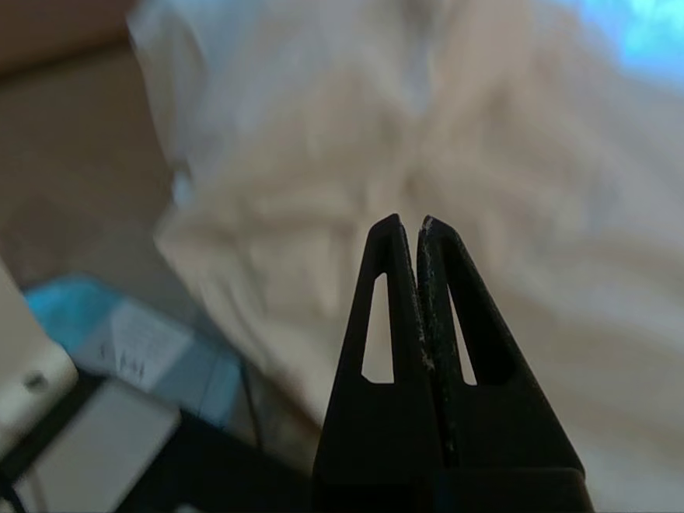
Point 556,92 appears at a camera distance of 42.9 cm.
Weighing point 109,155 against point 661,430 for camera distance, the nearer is point 661,430.
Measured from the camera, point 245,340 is 49.9 cm away.
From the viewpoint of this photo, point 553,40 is 45.2 cm away.
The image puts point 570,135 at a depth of 40.9 cm.
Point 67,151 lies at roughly 118.0 cm from the camera.
